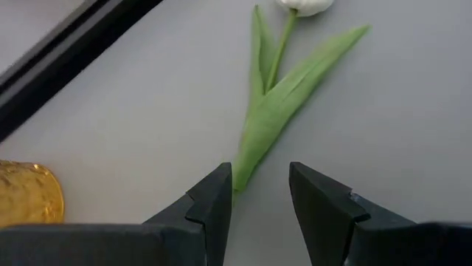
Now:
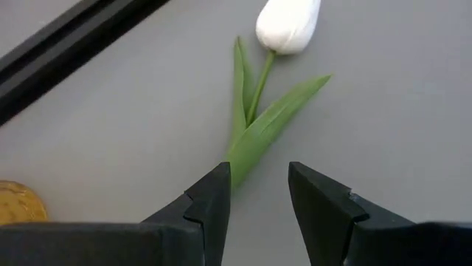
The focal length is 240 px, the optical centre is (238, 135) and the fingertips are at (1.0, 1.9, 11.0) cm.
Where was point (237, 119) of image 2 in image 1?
[254, 87]
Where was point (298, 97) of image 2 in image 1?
[326, 55]
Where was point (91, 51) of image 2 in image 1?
[105, 39]
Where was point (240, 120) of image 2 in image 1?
[258, 87]
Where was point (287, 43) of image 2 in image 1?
out of view
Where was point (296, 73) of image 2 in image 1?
[323, 35]
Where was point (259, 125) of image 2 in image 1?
[279, 91]
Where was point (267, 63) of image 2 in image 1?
[287, 24]
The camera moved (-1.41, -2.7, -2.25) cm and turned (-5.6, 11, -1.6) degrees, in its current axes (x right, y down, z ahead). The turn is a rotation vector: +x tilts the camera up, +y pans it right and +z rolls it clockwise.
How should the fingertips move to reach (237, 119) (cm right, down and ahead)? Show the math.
Same point in image 1: (254, 87)
Lens distortion: small
Corrected for the turn = (254, 87) rotated by (5.6, -11, 1.6) degrees = (209, 61)
Disparity in y = 61 − 119 = -58 px
Pixels from centre = 61 − 135 = -74 px
Depth = (focal length × move down − pixels from centre × move ahead) ÷ disparity = (240 × (-2.7) − (-74) × (-2.25)) ÷ (-58) = (-648 − 166.5) ÷ (-58) = -814.5 ÷ (-58) = 14.0 cm
Right of the camera = (x − centre x) × depth ÷ focal length = (237 − 238) × 14.0 ÷ 240 = -0.1 cm
Down from the camera = (y − centre y) × depth ÷ focal length = (119 − 135) × 14.0 ÷ 240 = -0.9 cm
Offset = (right, down, depth) − fingertips = (-0.1, -0.9, 14.0) − (1.0, 1.9, 11.0) = (-1.1, -2.8, 3.0) cm
Would closing now pinch that exact spot? no
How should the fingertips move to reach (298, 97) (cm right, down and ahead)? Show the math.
Same point in image 1: (326, 55)
Lens distortion: small
Corrected for the turn = (326, 55) rotated by (5.6, -11, 1.6) degrees = (281, 35)
Disparity in y = 35 − 97 = -62 px
Pixels from centre = 35 − 135 = -100 px
Depth = (focal length × move down − pixels from centre × move ahead) ÷ disparity = (240 × (-2.7) − (-100) × (-2.25)) ÷ (-62) = (-648 − 225) ÷ (-62) = -873 ÷ (-62) = 14.1 cm
Right of the camera = (x − centre x) × depth ÷ focal length = (298 − 238) × 14.1 ÷ 240 = 3.5 cm
Down from the camera = (y − centre y) × depth ÷ focal length = (97 − 135) × 14.1 ÷ 240 = -2.2 cm
Offset = (right, down, depth) − fingertips = (3.5, -2.2, 14.1) − (1.0, 1.9, 11.0) = (2.5, -4.1, 3.1) cm
Would closing now pinch that exact spot? no
